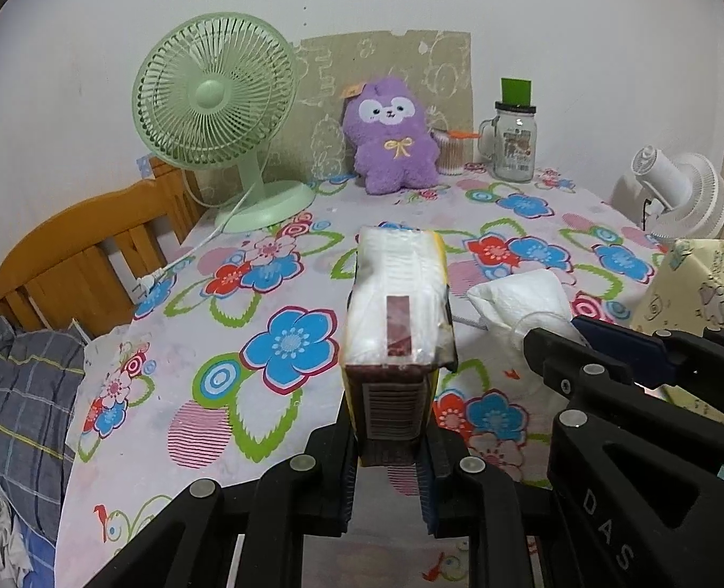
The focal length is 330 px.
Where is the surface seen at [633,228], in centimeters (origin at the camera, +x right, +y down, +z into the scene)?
(40.3, -10.9, 36.2)

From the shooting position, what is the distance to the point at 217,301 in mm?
330

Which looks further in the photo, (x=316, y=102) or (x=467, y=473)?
(x=316, y=102)

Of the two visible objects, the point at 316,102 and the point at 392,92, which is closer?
the point at 392,92

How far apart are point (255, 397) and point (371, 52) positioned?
23.07 inches

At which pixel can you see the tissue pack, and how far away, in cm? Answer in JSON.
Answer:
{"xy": [398, 316], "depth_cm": 6.7}

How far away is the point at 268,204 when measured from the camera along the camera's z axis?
1.585 ft

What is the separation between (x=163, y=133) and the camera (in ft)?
1.083

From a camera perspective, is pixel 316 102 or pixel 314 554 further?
pixel 316 102

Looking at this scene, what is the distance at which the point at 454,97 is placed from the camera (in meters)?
0.544

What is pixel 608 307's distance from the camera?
0.244 meters

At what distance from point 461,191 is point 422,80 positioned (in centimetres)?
25.2

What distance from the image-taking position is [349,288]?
0.316 metres

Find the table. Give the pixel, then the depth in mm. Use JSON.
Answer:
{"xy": [283, 274], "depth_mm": 355}

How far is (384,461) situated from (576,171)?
0.833 m

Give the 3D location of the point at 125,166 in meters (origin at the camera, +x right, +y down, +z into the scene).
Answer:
(-0.501, -0.277, 0.522)

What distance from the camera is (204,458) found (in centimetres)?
18.8

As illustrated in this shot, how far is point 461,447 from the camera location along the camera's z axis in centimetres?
8.2

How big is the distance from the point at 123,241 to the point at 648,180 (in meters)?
1.196
